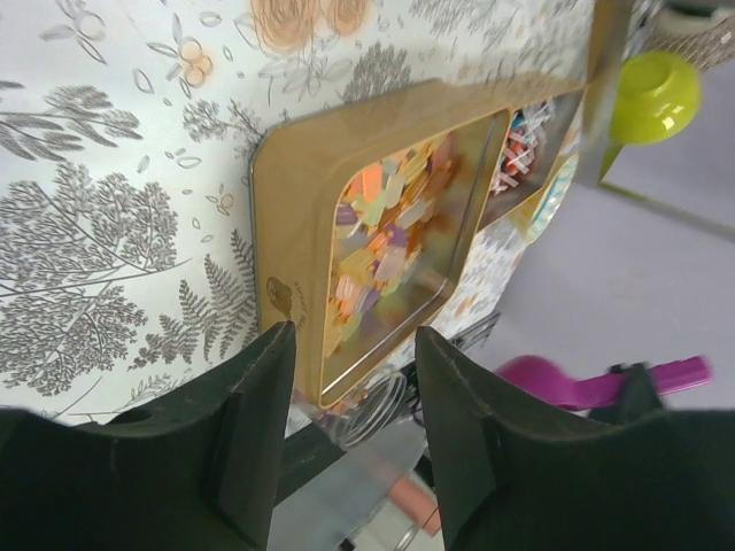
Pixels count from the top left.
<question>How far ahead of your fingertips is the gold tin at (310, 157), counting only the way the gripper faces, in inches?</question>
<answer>Looks like 3.7 in.</answer>
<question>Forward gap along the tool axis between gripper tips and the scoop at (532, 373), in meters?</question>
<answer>0.077 m more.</answer>
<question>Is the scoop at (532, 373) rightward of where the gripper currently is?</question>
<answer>Yes.</answer>
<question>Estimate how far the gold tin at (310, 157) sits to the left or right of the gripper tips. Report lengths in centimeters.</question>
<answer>2.1 cm left.</answer>
